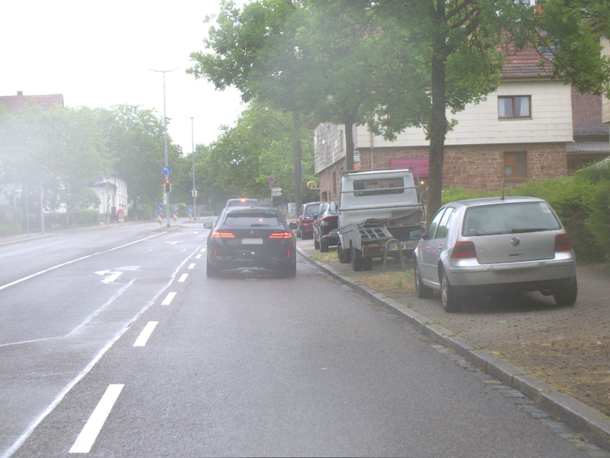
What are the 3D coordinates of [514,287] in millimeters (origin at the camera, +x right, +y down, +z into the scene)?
(2606, 717, 16269)

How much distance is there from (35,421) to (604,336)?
6506 mm

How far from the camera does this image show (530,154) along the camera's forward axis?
2344 inches

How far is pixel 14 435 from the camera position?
28.0 ft

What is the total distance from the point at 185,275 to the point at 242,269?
1190 millimetres

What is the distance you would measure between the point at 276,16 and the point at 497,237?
19073 mm

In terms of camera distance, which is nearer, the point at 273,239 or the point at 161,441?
the point at 161,441

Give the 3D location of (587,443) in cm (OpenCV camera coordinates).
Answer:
(162, 121, 748)

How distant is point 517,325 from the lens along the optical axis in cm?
1524

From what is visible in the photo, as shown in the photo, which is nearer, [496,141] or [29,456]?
[29,456]

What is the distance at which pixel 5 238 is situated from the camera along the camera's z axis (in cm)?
7072

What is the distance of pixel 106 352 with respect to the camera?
13.6 meters

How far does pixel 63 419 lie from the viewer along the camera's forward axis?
911 cm

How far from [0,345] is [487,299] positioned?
6.14 meters

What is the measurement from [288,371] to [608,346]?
10.0ft

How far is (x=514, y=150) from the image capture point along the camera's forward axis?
59.3 meters

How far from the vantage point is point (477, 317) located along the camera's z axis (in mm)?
16324

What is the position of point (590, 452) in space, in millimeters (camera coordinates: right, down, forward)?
(1764, 1369, 8087)

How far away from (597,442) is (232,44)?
2802 cm

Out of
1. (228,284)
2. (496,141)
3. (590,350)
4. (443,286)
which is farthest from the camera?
(496,141)

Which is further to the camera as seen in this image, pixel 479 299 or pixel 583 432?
pixel 479 299

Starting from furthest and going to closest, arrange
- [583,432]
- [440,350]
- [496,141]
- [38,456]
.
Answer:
[496,141]
[440,350]
[583,432]
[38,456]

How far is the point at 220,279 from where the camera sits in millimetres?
26559
